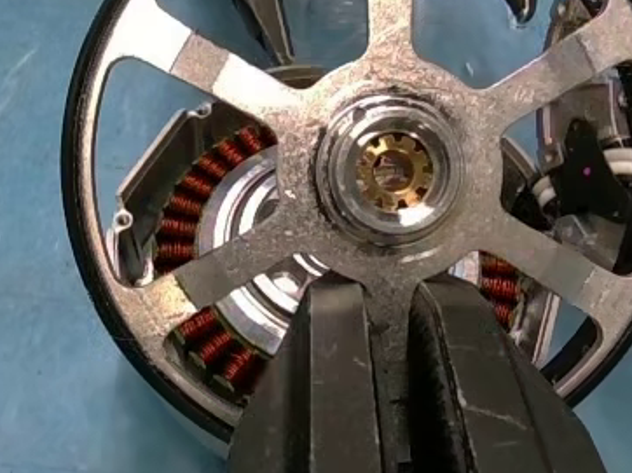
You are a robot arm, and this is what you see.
> is pixel (594, 341) closer than 20 cm to the camera
Yes.
> Compute the depth of pixel (219, 334) in camera coordinates.
Approx. 10.6 cm.
> Compute the depth of pixel (53, 426) in camera coordinates.
Approx. 14.4 cm.
